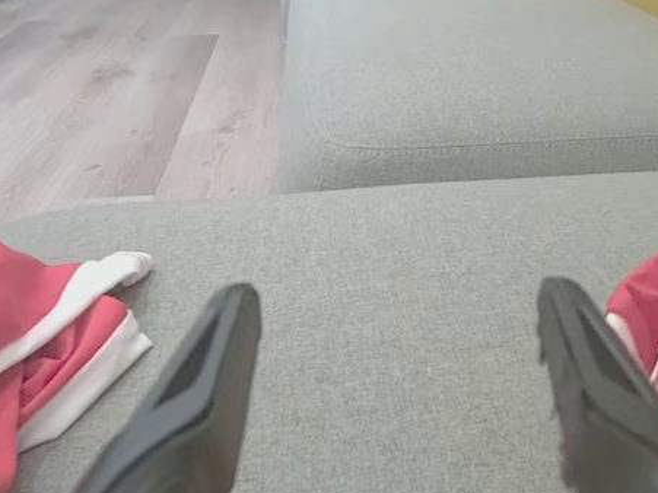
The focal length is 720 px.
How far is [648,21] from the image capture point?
0.988 metres

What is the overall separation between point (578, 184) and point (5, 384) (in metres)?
0.375

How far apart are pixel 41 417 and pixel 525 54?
65.9 centimetres

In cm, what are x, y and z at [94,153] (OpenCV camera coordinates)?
(-49.9, -19.9, 157.3)

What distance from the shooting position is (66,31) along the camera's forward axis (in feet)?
8.457

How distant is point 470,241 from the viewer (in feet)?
1.360

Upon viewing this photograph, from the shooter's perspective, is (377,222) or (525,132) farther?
(525,132)

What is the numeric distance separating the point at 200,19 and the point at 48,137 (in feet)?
3.818

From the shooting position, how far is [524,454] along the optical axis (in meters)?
0.269

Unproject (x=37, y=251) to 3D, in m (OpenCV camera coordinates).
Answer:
(-0.180, 0.003, 0.458)

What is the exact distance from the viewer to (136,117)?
1.767 meters

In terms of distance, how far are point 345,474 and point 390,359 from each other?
0.067 meters

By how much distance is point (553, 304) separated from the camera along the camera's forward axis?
0.096 m

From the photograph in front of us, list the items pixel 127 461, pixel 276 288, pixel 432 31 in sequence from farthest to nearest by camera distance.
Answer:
pixel 432 31
pixel 276 288
pixel 127 461

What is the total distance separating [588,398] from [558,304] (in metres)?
0.019

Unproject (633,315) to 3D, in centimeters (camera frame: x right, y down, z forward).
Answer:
(11.0, 2.5, 24.8)

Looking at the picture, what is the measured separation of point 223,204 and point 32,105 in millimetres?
1561

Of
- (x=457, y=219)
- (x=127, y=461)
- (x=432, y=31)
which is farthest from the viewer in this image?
(x=432, y=31)

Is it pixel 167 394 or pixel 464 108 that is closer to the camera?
pixel 167 394

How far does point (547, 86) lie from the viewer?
72.1 cm

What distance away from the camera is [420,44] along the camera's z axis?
846 millimetres

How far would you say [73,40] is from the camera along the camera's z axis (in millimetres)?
2461

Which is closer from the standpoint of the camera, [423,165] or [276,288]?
[276,288]
